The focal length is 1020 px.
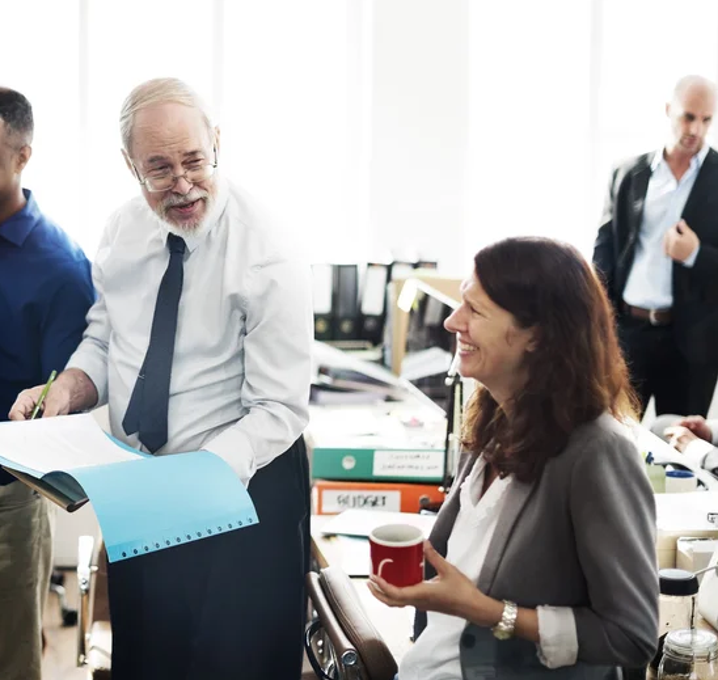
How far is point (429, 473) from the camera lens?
8.38 ft

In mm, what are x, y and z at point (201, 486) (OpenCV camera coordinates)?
(-252, 234, 1630)

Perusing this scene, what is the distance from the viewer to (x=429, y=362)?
312 centimetres

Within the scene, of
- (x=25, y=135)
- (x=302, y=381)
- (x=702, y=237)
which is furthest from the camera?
(x=702, y=237)

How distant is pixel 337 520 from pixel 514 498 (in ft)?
3.03

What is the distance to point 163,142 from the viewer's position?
1795 millimetres

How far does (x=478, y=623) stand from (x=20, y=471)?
2.60 feet

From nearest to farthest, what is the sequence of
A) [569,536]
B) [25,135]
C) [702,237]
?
[569,536] < [25,135] < [702,237]

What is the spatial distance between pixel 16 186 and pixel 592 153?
3329 millimetres

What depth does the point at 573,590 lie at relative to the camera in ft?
4.67

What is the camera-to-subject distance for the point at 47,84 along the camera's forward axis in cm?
461

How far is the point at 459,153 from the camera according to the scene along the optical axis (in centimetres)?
458

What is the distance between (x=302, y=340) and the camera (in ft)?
6.13

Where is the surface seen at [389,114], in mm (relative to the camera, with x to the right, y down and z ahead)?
(138, -1008, 4545)

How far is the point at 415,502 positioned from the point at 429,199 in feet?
7.66

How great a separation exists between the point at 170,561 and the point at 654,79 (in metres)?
3.95

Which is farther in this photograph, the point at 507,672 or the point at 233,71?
the point at 233,71

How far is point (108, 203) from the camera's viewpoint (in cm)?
464

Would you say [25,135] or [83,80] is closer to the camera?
[25,135]

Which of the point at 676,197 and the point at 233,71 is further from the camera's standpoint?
the point at 233,71

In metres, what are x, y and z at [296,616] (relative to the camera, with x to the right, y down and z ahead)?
(-0.12, 0.53, 1.98)

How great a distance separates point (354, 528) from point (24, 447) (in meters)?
0.78

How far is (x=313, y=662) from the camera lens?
1.61 meters
